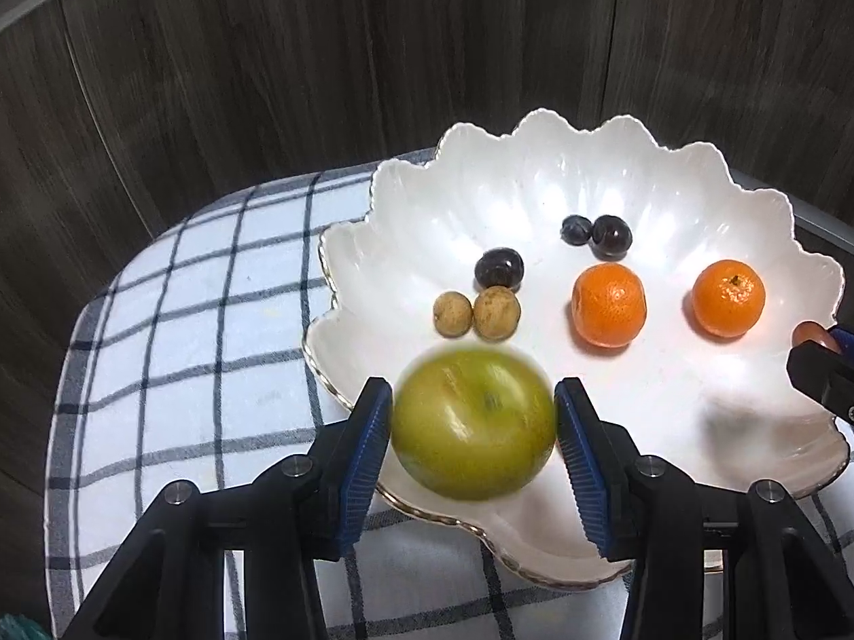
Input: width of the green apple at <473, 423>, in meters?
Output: Probably around 0.042 meters.
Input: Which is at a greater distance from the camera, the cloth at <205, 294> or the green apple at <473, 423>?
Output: The cloth is farther.
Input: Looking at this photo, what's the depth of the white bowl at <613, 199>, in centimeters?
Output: Around 28.0 centimeters.
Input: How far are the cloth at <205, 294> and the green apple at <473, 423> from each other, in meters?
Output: Estimated: 0.251 meters.
